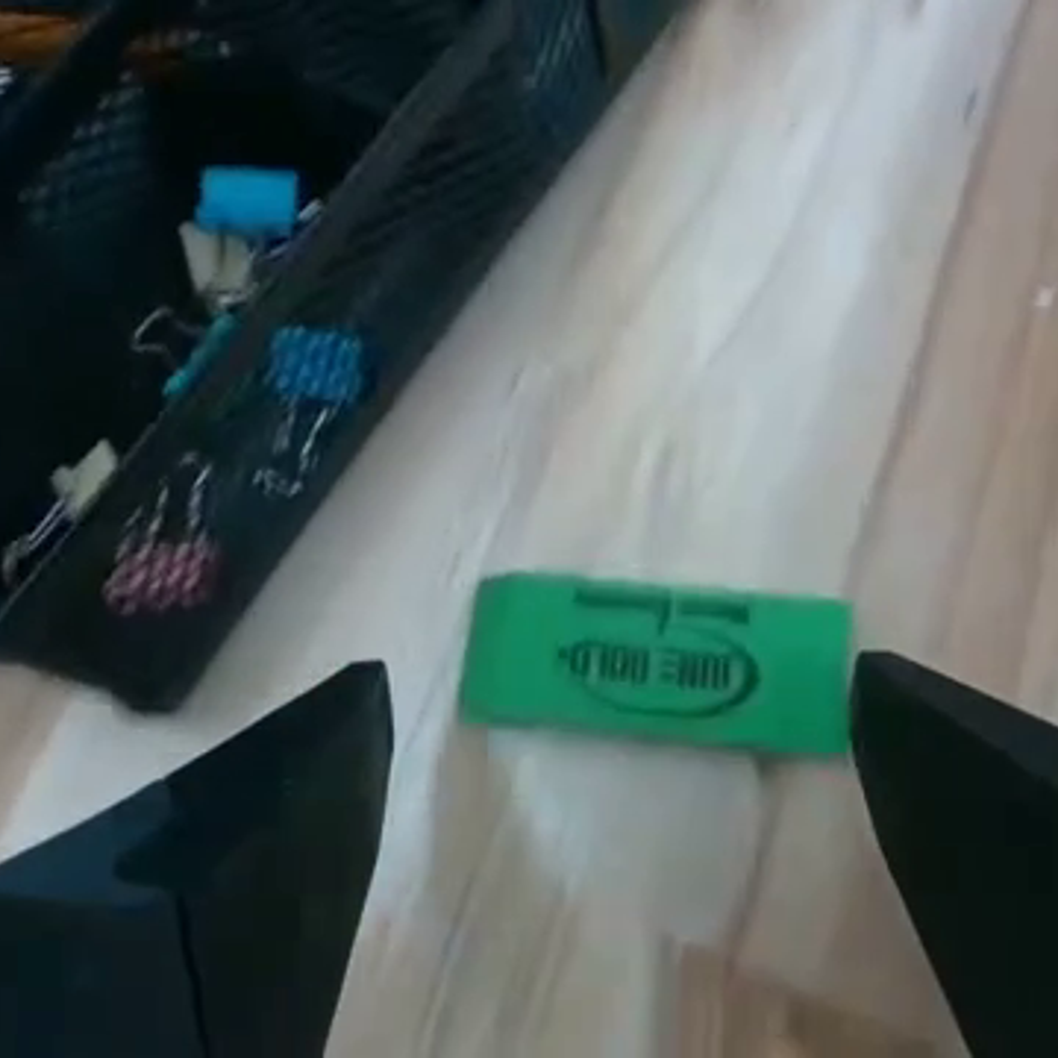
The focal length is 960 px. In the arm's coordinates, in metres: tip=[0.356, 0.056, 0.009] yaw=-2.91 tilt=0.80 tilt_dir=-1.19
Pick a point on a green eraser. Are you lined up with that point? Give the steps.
Green eraser: pixel (706, 665)
Going straight down, the gripper lands at: (636, 728)
Offset right in the image ~ 0.010 m
Offset up in the image ~ 0.007 m
Image right, in the arm's axes = (cos(yaw), sin(yaw)) = (cos(-2.91), sin(-2.91)) = (-0.973, -0.230)
Image up, in the arm's axes = (-sin(yaw), cos(yaw)) = (0.230, -0.973)
Move = offset right * image right + offset up * image up = 0.010 * (-0.973, -0.230) + 0.007 * (0.230, -0.973) = (-0.008, -0.009) m
Goal = tip + move = (0.356, 0.056) + (-0.008, -0.009) = (0.348, 0.047) m
Distance to move = sqrt((-0.008)**2 + (-0.009)**2) = 0.012 m
Lined up (within 0.02 m)? 0.012 < 0.02, so yes
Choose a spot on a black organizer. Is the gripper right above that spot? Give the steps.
Black organizer: pixel (459, 116)
Going straight down, the gripper lands at: (636, 728)
Offset right in the image ~ -0.017 m
Offset up in the image ~ 0.075 m
Image right, in the arm's axes = (cos(yaw), sin(yaw)) = (cos(-2.91), sin(-2.91)) = (-0.973, -0.230)
Image up, in the arm's axes = (-sin(yaw), cos(yaw)) = (0.230, -0.973)
Move = offset right * image right + offset up * image up = -0.017 * (-0.973, -0.230) + 0.075 * (0.230, -0.973) = (0.034, -0.069) m
Goal = tip + move = (0.356, 0.056) + (0.034, -0.069) = (0.390, -0.013) m
Distance to move = sqrt(0.034**2 + (-0.069)**2) = 0.077 m
Lined up (within 0.02 m)? 0.077 >= 0.02, so no
